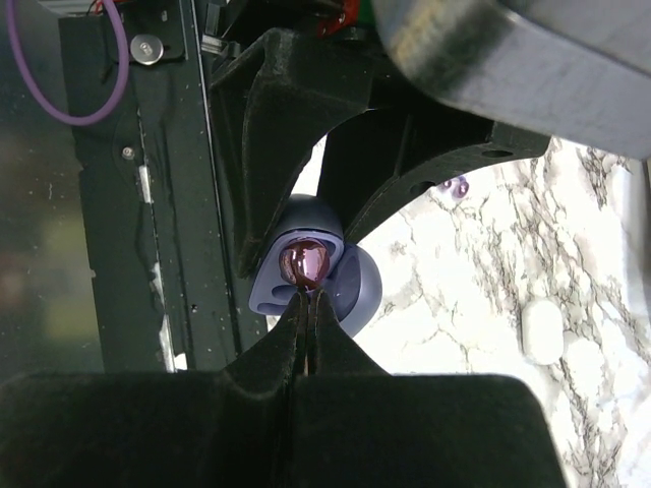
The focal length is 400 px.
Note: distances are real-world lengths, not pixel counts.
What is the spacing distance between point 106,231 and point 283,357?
0.354m

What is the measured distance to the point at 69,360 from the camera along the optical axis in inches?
14.49

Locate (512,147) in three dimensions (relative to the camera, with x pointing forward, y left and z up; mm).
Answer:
(96, -44, 24)

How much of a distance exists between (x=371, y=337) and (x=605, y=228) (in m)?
0.288

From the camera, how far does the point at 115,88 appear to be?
0.376 metres

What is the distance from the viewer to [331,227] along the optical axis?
0.143m

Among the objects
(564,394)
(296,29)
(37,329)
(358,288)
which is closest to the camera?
(296,29)

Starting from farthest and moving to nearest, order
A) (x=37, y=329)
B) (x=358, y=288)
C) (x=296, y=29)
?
(x=37, y=329), (x=358, y=288), (x=296, y=29)

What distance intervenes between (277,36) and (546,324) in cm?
42.0

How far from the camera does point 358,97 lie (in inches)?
3.09

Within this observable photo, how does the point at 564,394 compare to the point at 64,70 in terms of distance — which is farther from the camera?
the point at 564,394

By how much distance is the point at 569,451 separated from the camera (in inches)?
16.79

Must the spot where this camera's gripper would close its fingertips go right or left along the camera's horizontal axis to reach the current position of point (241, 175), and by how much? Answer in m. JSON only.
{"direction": "left", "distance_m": 0.026}

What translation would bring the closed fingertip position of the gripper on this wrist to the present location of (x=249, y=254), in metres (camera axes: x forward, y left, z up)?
(0.007, 0.025, 0.016)

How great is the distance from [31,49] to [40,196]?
138 millimetres

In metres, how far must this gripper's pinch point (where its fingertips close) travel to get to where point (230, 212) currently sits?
0.267

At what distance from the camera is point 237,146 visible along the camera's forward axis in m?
0.143

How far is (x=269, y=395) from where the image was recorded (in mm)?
44

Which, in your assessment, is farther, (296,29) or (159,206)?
(159,206)

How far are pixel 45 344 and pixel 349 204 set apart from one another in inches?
14.24

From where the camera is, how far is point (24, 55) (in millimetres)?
368

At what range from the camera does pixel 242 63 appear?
3.71 inches

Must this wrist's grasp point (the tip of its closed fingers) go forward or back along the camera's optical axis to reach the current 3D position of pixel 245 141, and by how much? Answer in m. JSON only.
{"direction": "back", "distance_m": 0.047}

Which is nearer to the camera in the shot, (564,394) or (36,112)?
(36,112)

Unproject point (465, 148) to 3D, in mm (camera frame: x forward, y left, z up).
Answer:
(101, -35, 25)

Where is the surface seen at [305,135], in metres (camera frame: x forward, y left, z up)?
(0.098, 0.006, 0.027)

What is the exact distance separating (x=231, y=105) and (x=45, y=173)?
328 millimetres
